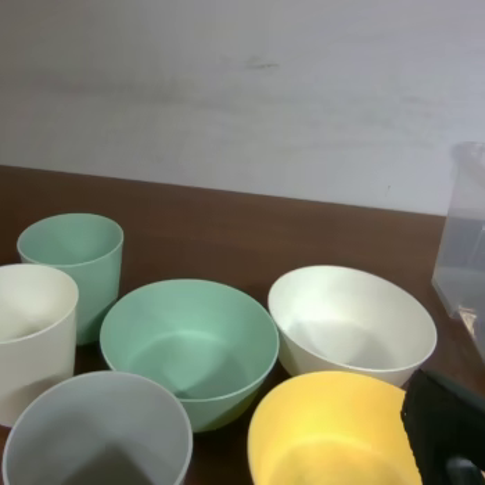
sensor-to-grey cup at (100, 434) distance: 231 mm
up/down move to align with the grey cup at (100, 434) (tool frame): 121 mm down
gripper advance to level with the green cup at (189, 333): 225 mm
the grey cup at (100, 434) side relative to gripper (left/right): left
side offset from the gripper to the green cup at (189, 333): 5 mm left
